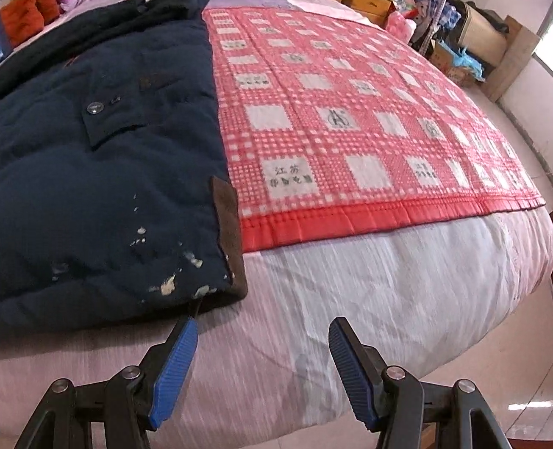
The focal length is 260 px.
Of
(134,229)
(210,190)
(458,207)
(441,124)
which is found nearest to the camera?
(134,229)

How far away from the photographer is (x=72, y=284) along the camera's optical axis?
0.112 meters

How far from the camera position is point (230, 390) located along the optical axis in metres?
0.132

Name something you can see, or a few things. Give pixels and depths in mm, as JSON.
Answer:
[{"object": "flapped pocket", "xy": [112, 116], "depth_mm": 195}, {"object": "brown strip", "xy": [226, 234], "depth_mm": 147}, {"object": "bed", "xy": [357, 298], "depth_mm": 173}, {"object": "large dark navy padded jacket", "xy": [73, 171], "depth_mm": 156}, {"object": "red checked blanket", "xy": [336, 116], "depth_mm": 270}]

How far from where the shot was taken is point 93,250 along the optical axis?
123 mm

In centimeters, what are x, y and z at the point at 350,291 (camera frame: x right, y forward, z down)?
(5.3, 17.5, 4.6)

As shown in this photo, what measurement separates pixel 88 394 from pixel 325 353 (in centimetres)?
13.8

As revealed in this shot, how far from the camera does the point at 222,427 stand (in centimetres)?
12.5

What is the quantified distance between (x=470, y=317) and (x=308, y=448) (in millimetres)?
540

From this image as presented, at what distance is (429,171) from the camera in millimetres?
256

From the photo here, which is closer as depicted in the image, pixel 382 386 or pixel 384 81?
pixel 382 386

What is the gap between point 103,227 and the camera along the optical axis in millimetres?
132

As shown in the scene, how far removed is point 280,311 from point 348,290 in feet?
0.168

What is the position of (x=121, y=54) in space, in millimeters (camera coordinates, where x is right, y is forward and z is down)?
(-214, 266, -252)

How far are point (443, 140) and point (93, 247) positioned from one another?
406 millimetres

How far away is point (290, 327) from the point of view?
0.156 metres

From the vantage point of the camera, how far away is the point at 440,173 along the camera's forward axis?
26.1 centimetres

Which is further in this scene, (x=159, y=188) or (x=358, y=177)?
(x=358, y=177)
